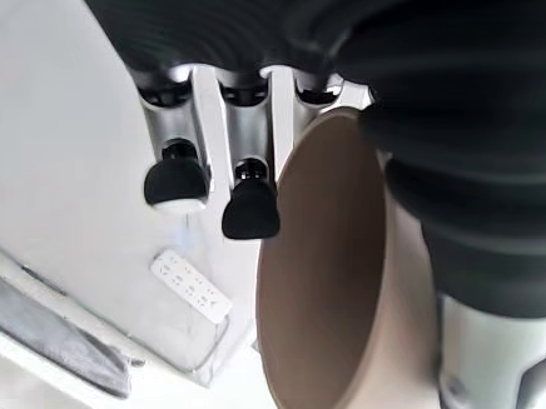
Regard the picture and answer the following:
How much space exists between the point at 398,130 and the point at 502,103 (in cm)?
1.6

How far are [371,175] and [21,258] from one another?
26.88 inches

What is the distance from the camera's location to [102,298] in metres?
0.71

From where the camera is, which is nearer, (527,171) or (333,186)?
(527,171)

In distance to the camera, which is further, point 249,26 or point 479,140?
point 249,26

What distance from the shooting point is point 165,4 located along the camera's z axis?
7.8 centimetres

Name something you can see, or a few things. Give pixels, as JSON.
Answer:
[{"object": "cup", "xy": [329, 283]}]

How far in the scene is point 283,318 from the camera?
162 millimetres

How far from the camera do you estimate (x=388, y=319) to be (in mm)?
83

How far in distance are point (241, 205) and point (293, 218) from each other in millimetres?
33

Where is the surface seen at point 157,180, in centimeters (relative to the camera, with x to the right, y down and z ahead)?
(-3.8, -0.7, 13.4)

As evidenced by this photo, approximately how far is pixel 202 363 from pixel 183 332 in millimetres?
103

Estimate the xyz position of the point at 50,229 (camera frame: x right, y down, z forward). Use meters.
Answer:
(-0.382, 0.047, 0.721)

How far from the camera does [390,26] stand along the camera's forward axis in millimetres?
57

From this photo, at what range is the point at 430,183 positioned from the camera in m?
0.06

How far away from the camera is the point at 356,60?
0.06 metres

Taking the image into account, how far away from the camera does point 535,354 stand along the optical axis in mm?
68
